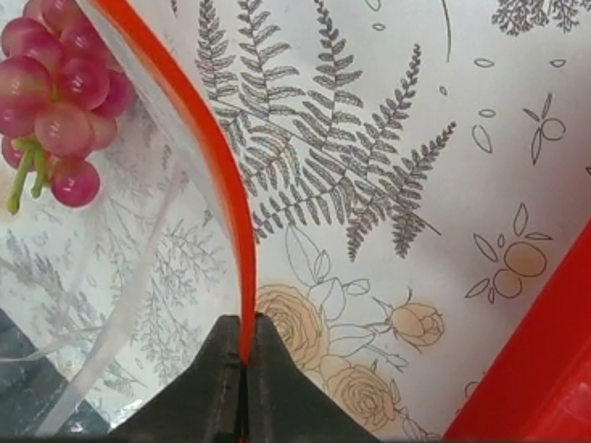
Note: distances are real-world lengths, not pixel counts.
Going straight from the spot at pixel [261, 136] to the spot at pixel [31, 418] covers 22 cm.
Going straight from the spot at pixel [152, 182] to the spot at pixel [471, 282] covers 14 cm.
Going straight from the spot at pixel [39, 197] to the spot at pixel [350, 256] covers 17 cm.
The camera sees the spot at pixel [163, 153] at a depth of 27 cm.
